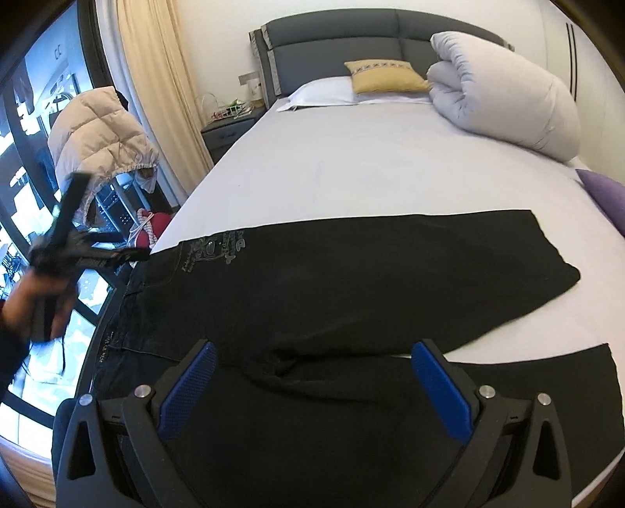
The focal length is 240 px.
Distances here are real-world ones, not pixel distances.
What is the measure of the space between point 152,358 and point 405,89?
140.3cm

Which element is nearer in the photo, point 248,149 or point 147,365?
point 147,365

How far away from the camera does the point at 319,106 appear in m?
1.023

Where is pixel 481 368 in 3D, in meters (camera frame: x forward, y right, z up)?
(0.184, 0.168, -0.097)

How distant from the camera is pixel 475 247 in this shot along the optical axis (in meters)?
0.278

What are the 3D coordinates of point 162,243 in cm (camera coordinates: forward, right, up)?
(43.3, -31.9, 5.9)

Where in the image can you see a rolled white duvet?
(504,90)

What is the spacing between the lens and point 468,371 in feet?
0.608

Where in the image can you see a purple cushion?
(604,195)

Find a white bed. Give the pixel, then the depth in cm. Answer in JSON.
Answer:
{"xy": [371, 168], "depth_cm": 47.4}

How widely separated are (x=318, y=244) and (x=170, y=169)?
4.832ft

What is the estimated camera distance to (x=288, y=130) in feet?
2.539

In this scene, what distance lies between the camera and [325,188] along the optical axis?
44.1cm

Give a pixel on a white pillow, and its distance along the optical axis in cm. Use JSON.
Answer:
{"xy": [324, 92], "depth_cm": 102.6}

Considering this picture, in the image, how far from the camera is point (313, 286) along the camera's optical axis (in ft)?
0.919

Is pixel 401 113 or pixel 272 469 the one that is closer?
pixel 272 469

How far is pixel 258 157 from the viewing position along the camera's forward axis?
62.2cm

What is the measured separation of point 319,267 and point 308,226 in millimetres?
89

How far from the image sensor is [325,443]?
16.7 centimetres

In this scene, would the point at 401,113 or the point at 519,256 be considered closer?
the point at 519,256

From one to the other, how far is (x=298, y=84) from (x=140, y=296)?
5.441 feet

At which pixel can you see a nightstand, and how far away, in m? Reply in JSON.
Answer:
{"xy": [231, 131], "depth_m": 1.399}

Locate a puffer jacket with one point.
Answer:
(98, 133)
